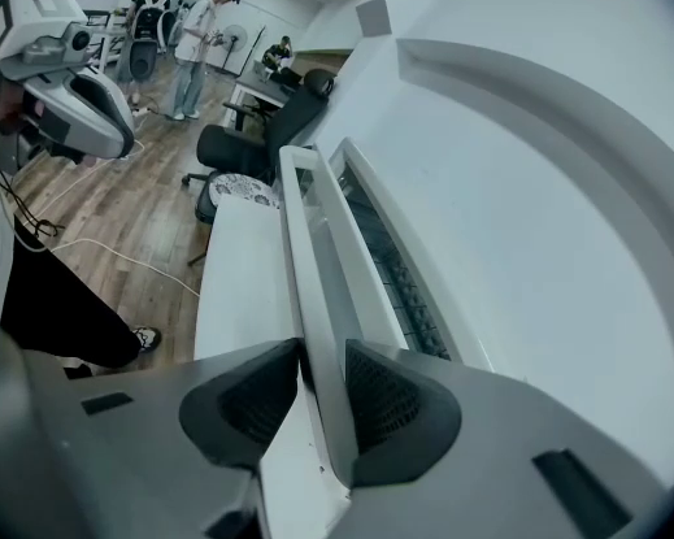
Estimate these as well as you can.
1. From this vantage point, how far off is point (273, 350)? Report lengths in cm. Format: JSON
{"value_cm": 9.0}
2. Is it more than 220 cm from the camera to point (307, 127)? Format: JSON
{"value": false}
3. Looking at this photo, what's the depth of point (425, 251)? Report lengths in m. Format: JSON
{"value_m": 0.144}
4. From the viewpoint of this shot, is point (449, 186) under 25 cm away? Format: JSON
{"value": false}
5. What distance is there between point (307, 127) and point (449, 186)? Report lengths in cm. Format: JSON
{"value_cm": 98.9}
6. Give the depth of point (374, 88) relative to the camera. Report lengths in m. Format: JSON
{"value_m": 0.759}
